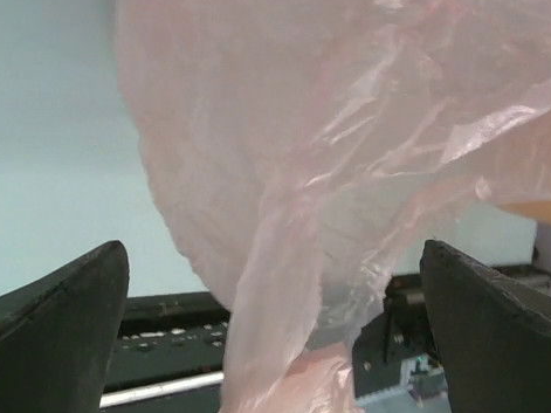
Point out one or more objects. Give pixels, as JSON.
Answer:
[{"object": "bag", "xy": [307, 145]}]

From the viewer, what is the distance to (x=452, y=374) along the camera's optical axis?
12.5 cm

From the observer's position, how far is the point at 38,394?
95 millimetres

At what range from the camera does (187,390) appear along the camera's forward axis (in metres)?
0.46

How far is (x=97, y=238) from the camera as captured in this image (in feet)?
1.28

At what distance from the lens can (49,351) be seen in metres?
0.10

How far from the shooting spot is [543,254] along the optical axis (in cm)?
86.8

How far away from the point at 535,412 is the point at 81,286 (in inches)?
3.72

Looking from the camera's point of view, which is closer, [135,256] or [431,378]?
[135,256]

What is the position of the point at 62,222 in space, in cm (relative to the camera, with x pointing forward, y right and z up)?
(37.5, -15.9, -1.2)

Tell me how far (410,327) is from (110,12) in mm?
487

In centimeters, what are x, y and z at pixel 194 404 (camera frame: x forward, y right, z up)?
(46.5, -7.4, -18.1)

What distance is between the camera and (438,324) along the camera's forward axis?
0.14m

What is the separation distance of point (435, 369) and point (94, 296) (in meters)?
0.64

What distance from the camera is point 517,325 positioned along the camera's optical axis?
3.54 inches

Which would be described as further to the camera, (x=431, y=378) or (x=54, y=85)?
(x=431, y=378)

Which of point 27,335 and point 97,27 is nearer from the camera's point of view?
point 27,335

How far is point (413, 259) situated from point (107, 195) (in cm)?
39.3
